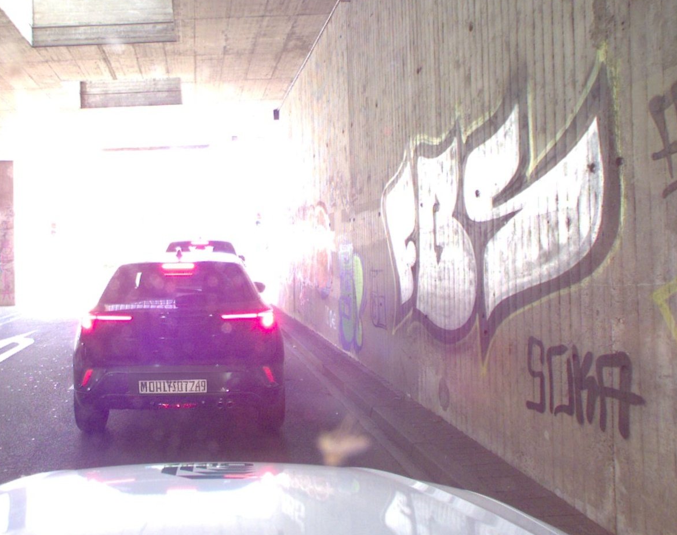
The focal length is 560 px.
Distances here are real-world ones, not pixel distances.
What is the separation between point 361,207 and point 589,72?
409cm

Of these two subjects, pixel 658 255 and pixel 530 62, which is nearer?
pixel 658 255

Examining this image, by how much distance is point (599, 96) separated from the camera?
10.6ft

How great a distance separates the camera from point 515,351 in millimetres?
4067

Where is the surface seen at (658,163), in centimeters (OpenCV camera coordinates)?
(134, -46, 291)

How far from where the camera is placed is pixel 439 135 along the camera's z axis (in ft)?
16.6

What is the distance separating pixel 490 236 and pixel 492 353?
0.81 meters

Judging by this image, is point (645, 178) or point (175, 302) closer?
point (645, 178)

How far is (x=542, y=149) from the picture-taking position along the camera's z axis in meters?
3.67

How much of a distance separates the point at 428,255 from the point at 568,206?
6.38 ft

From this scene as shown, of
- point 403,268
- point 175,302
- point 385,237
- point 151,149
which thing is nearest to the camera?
point 175,302

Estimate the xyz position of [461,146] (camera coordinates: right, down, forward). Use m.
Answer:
(0.86, -0.92, 4.63)

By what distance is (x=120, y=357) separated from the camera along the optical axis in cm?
414

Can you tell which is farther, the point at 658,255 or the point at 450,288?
the point at 450,288

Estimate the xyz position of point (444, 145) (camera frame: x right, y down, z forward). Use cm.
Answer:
(79, -100, 495)

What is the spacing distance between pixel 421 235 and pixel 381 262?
1.17 m

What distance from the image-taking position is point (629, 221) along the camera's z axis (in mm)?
3089

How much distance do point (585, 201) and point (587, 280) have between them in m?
0.41

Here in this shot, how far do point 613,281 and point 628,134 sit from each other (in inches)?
27.8

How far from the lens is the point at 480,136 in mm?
4391

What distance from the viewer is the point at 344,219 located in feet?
26.1

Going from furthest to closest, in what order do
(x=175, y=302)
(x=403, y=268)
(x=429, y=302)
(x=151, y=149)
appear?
(x=151, y=149)
(x=403, y=268)
(x=429, y=302)
(x=175, y=302)

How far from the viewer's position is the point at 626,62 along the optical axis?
3.06 meters
